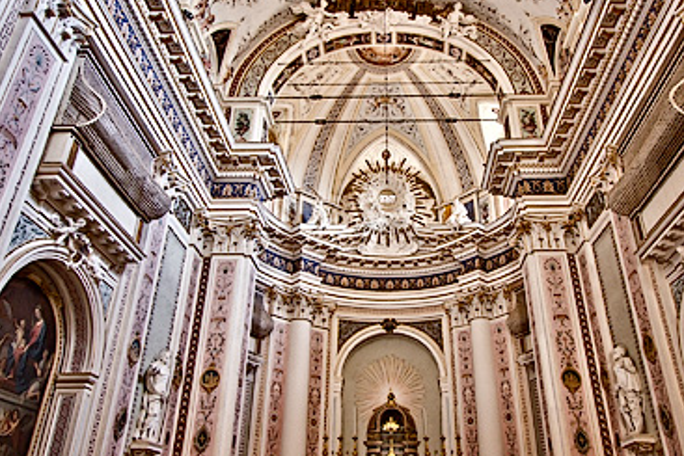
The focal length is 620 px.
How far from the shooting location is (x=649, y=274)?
9.04 metres

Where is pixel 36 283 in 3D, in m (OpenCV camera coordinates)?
(-3.56, 0.65, 7.53)

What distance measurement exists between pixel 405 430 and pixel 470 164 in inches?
310

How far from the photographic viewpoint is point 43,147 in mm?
6702

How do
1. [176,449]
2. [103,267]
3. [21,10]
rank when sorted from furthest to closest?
[176,449] → [103,267] → [21,10]

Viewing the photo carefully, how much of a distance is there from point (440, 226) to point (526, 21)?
6.48m

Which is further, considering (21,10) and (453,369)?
(453,369)

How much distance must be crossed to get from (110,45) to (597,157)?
821 cm

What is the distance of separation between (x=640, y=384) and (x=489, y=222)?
7.70m

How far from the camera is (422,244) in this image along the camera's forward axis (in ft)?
58.2

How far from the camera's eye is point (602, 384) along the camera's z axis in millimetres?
10631

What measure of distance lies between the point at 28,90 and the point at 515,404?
466 inches

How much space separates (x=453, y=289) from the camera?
16.5 m

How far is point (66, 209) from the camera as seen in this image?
7.43 meters

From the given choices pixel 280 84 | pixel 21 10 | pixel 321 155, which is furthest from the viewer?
pixel 321 155

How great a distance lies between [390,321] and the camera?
16770 mm

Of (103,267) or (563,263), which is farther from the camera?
(563,263)

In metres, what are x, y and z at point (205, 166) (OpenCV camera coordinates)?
(-2.75, -1.26, 12.82)

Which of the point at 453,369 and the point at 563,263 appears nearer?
the point at 563,263

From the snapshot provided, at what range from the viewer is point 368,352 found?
1705 cm

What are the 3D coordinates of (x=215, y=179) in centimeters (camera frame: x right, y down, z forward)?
(-266, -103, 1330)

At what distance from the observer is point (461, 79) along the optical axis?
1718 centimetres

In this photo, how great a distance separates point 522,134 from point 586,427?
20.7 ft
